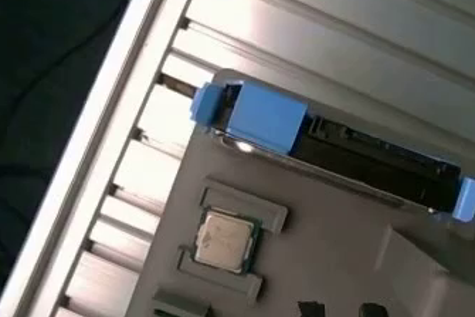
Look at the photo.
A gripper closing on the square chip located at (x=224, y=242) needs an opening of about 4 centimeters.
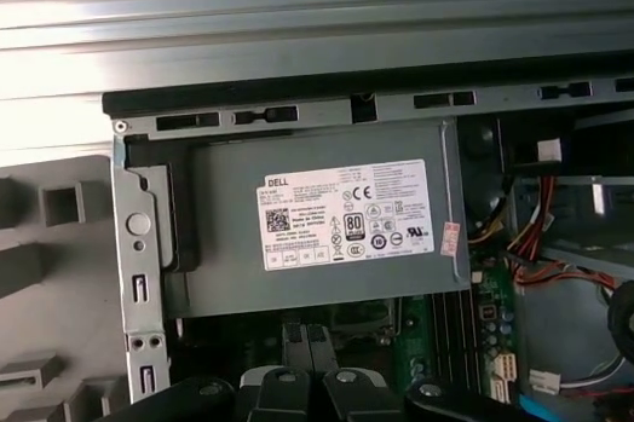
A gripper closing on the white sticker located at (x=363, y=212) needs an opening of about 4 centimeters.
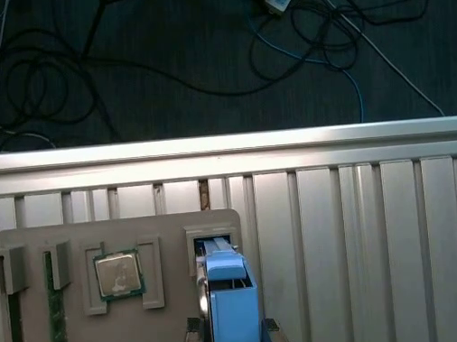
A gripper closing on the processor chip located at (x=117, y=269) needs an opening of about 4 centimeters.
